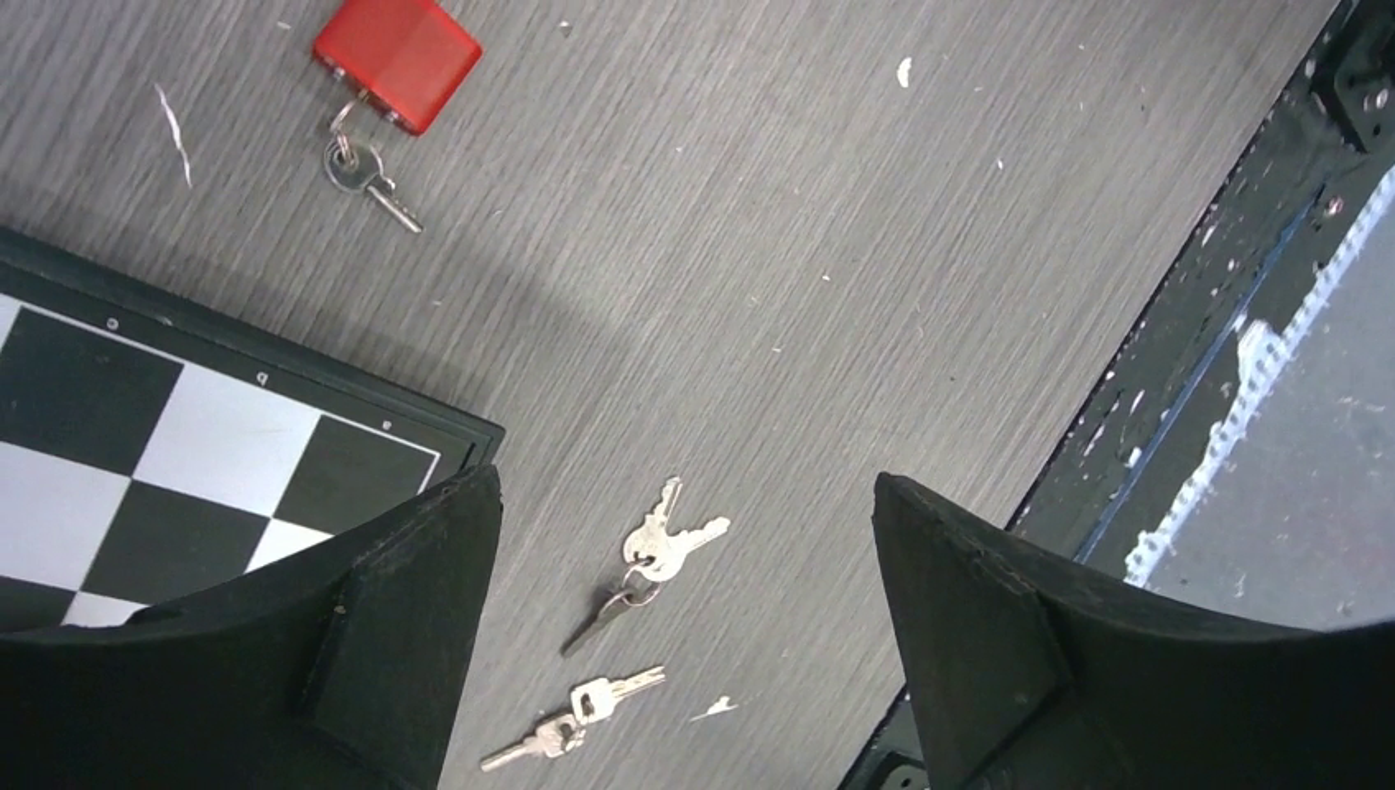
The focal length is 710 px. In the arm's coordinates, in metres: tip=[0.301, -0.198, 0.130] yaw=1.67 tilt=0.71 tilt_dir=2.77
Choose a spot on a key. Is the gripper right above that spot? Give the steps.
Key: pixel (354, 160)
Spot straight below the gripper: (568, 372)
Error right in the picture ≈ -0.062 m
Error up in the picture ≈ 0.070 m
Picture right, in the arm's axes = (cos(yaw), sin(yaw)) = (cos(1.67), sin(1.67)) = (-0.099, 0.995)
Picture up, in the arm's axes = (-sin(yaw), cos(yaw)) = (-0.995, -0.099)
Move = error right × picture right + error up × picture up = -0.062 × (-0.099, 0.995) + 0.070 × (-0.995, -0.099) = (-0.064, -0.069) m
Target = tip + move = (0.301, -0.198) + (-0.064, -0.069) = (0.237, -0.267) m
Distance to move = √((-0.064)² + (-0.069)²) = 0.094 m
Lined up (within 0.02 m)? 0.094 ≥ 0.02, so no
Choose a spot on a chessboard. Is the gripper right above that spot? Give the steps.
Chessboard: pixel (181, 445)
Spot straight below the gripper: (568, 372)
Error right in the picture ≈ -0.113 m
Error up in the picture ≈ -0.007 m
Picture right, in the arm's axes = (cos(yaw), sin(yaw)) = (cos(1.67), sin(1.67)) = (-0.099, 0.995)
Picture up, in the arm's axes = (-sin(yaw), cos(yaw)) = (-0.995, -0.099)
Move = error right × picture right + error up × picture up = -0.113 × (-0.099, 0.995) + (-0.007) × (-0.995, -0.099) = (0.018, -0.112) m
Target = tip + move = (0.301, -0.198) + (0.018, -0.112) = (0.319, -0.310) m
Distance to move = √(0.018² + (-0.112)²) = 0.113 m
Lined up (within 0.02 m)? 0.113 ≥ 0.02, so no
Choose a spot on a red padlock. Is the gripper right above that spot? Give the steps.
Red padlock: pixel (400, 56)
Spot straight below the gripper: (568, 372)
Error right in the picture ≈ -0.047 m
Error up in the picture ≈ 0.095 m
Picture right, in the arm's axes = (cos(yaw), sin(yaw)) = (cos(1.67), sin(1.67)) = (-0.099, 0.995)
Picture up, in the arm's axes = (-sin(yaw), cos(yaw)) = (-0.995, -0.099)
Move = error right × picture right + error up × picture up = -0.047 × (-0.099, 0.995) + 0.095 × (-0.995, -0.099) = (-0.090, -0.056) m
Target = tip + move = (0.301, -0.198) + (-0.090, -0.056) = (0.211, -0.254) m
Distance to move = √((-0.090)² + (-0.056)²) = 0.106 m
Lined up (within 0.02 m)? 0.106 ≥ 0.02, so no
